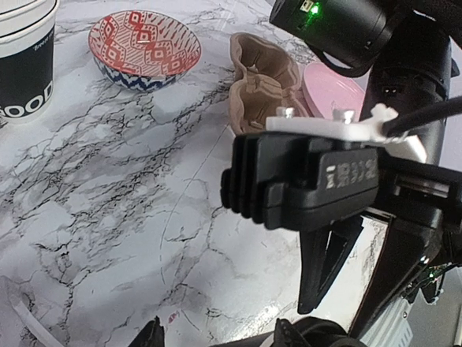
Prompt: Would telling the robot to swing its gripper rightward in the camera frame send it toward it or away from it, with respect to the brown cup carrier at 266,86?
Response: toward it

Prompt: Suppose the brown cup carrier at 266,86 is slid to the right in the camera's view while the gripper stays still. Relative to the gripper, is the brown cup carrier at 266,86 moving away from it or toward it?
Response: away from it

